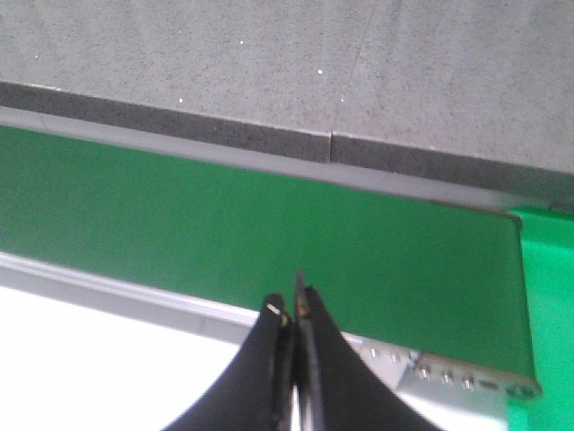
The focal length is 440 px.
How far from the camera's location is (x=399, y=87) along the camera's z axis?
49.0 centimetres

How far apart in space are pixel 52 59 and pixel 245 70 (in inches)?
9.07

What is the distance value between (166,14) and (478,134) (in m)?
0.438

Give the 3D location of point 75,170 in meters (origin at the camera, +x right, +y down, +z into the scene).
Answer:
(-0.202, -0.034, 0.432)

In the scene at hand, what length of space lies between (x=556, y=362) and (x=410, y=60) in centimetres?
35.1

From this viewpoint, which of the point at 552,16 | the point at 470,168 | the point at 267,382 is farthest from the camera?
the point at 552,16

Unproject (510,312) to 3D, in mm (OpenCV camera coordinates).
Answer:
(167, 80, 329)

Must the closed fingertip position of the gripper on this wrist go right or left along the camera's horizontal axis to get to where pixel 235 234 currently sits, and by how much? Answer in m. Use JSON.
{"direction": "left", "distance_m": 0.045}

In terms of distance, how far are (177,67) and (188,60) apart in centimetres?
2.0

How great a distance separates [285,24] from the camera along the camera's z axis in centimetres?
59.1

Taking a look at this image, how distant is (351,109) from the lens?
46.1 centimetres

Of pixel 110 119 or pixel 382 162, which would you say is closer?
pixel 382 162

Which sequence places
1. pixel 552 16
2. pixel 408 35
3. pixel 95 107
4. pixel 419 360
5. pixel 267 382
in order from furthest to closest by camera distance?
pixel 552 16 → pixel 408 35 → pixel 95 107 → pixel 419 360 → pixel 267 382

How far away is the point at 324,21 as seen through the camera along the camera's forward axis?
598 mm

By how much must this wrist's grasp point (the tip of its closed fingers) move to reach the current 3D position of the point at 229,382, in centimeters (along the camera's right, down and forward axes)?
(-1.2, -0.2, -4.2)

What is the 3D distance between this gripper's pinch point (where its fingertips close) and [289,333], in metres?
0.024

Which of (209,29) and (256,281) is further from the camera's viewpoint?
(209,29)

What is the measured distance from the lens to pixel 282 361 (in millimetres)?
84

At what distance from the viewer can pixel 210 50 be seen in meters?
0.544

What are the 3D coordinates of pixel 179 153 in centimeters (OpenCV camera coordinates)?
(-11.9, -5.9, 50.6)

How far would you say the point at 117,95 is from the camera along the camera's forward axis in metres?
0.479

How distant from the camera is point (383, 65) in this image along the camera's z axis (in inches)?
20.56

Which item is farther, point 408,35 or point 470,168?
point 408,35

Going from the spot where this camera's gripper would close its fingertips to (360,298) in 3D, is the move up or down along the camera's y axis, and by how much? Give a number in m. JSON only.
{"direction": "down", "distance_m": 0.039}

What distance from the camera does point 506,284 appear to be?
0.346m

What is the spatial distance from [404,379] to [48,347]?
305mm

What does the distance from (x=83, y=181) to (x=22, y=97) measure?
17.1cm
